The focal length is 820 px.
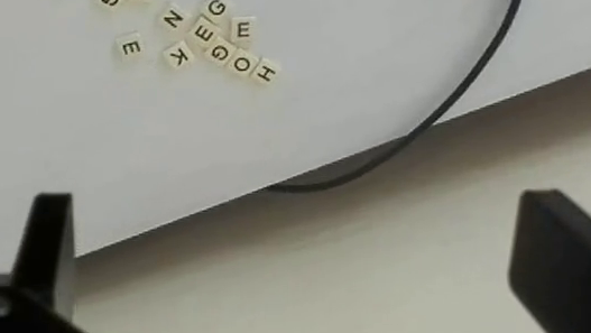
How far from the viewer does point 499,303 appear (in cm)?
62.8

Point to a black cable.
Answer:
(487, 54)

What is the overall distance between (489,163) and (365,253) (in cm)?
13.5

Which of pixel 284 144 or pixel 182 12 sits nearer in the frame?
pixel 182 12

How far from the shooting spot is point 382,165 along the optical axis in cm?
74.2

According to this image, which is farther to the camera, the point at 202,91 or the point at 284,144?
the point at 284,144

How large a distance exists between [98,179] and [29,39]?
0.132 m

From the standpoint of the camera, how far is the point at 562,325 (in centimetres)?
15.6

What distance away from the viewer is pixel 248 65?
2.012 feet

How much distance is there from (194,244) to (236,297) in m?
0.070

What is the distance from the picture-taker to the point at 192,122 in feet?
2.069

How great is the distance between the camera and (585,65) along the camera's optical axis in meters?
0.679

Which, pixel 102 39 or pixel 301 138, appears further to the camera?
pixel 301 138

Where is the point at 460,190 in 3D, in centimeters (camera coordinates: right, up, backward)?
(13.1, -1.8, -71.1)

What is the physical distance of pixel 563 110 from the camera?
75.2 centimetres

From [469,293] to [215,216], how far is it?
0.219 meters

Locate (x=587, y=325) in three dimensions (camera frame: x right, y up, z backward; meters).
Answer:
(0.047, -0.026, -0.148)

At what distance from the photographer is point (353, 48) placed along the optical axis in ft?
2.050
